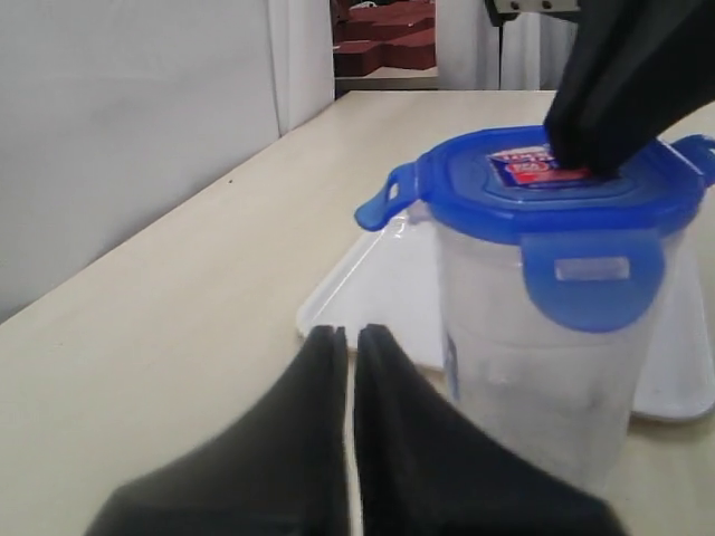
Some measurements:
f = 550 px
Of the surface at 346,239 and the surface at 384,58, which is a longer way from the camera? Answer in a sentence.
For the surface at 346,239 versus the surface at 384,58, the deeper object is the surface at 384,58.
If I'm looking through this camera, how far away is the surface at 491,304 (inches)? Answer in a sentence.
Along the camera's viewing axis, the surface at 491,304 is 6.7 inches out.
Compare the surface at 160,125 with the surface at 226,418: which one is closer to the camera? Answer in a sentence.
Looking at the surface at 160,125 and the surface at 226,418, what sits nearer the lens is the surface at 226,418.
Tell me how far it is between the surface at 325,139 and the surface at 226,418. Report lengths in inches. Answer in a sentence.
The distance from the surface at 325,139 to the surface at 226,418 is 20.6 inches.
